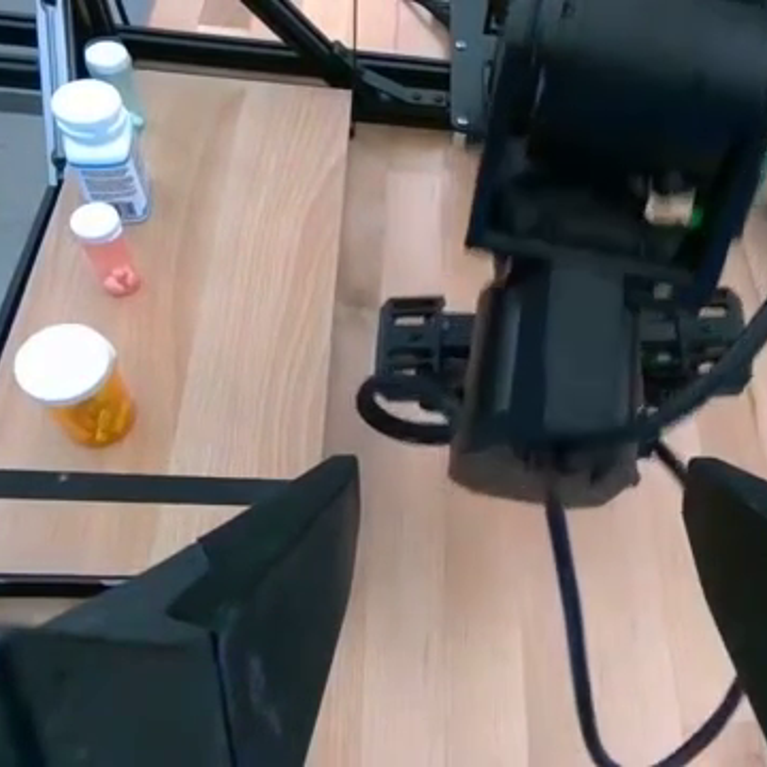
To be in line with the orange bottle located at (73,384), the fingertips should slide 20.0 cm to the left.
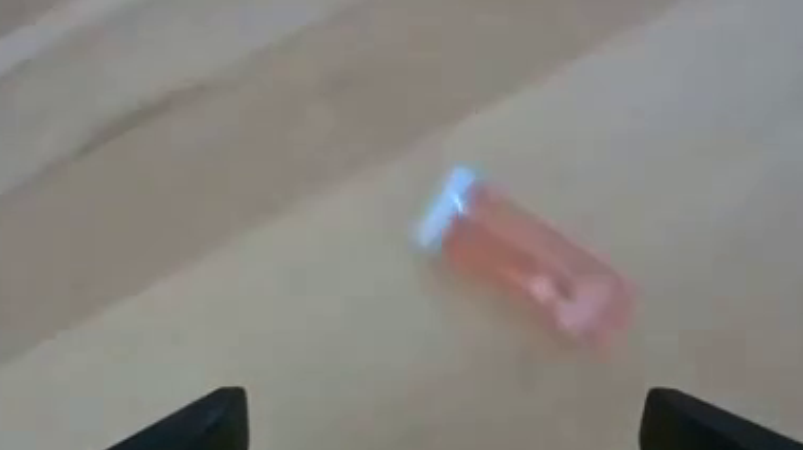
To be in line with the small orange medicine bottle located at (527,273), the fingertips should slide 3.5 cm to the right.
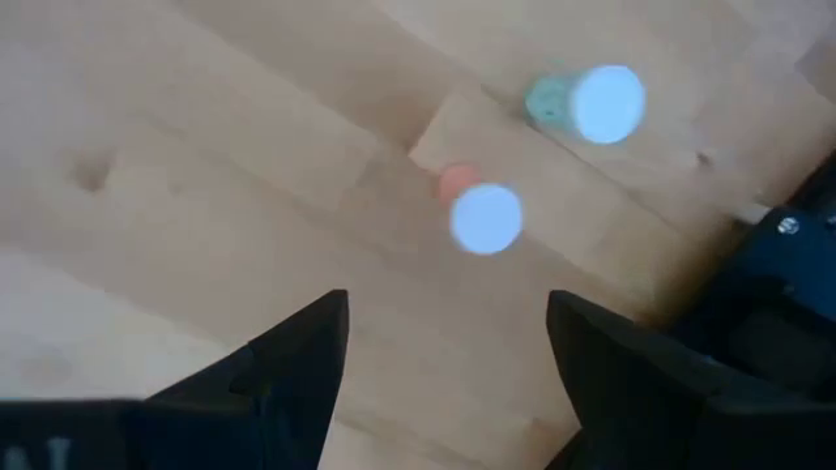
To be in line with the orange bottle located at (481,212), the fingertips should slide 1.2 cm to the right.
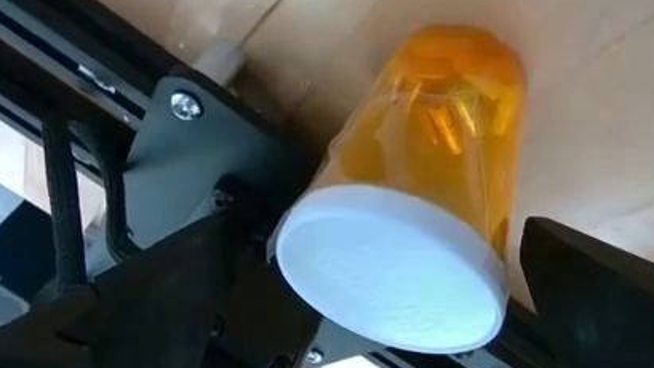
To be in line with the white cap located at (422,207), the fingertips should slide 0.7 cm to the right.
